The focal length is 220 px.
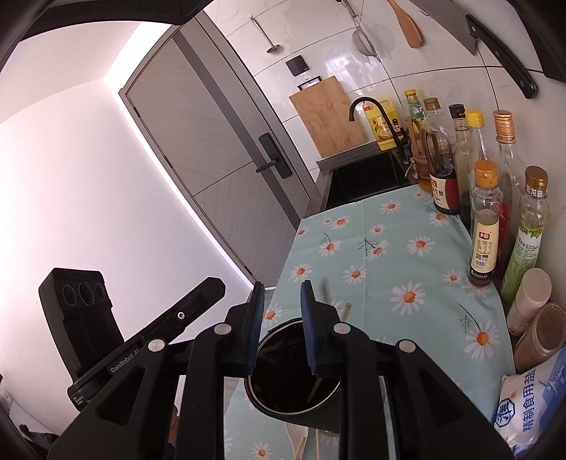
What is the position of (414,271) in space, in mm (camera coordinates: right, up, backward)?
(248, -67, -346)

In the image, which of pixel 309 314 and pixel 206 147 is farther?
pixel 206 147

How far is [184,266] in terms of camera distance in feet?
4.808

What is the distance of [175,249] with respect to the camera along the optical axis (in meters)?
1.431

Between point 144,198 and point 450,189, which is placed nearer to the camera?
point 450,189

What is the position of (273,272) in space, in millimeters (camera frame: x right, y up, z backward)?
(-61, -314, -1785)

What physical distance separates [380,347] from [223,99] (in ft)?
4.209

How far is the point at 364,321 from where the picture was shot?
1.074 feet

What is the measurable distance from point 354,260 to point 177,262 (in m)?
1.324

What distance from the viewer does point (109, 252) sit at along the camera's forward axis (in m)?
1.012

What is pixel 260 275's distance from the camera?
6.059ft

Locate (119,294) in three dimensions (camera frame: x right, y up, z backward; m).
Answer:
(-0.969, -0.356, -1.007)

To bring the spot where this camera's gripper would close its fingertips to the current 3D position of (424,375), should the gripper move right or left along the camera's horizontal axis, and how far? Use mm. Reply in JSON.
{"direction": "right", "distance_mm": 48}

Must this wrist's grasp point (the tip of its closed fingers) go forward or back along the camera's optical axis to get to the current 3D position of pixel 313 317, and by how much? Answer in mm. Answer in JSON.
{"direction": "back", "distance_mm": 41}

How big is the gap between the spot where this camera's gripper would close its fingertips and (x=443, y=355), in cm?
26.8

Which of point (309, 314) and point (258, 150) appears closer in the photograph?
point (309, 314)

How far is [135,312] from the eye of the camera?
1065mm

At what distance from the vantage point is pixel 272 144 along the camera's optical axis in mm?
1109

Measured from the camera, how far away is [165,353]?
0.204 feet

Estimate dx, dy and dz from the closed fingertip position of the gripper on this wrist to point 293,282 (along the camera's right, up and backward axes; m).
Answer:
(0.030, -0.076, -0.378)

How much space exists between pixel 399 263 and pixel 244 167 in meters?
1.091

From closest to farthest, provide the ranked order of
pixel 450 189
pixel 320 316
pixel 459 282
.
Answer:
1. pixel 320 316
2. pixel 459 282
3. pixel 450 189

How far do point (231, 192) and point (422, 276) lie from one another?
4.181ft

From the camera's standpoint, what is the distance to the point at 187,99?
104.3 cm

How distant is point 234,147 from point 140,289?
1.059m

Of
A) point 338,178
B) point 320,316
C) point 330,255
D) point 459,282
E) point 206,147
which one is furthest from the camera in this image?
point 206,147

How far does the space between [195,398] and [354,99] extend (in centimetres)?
110.7
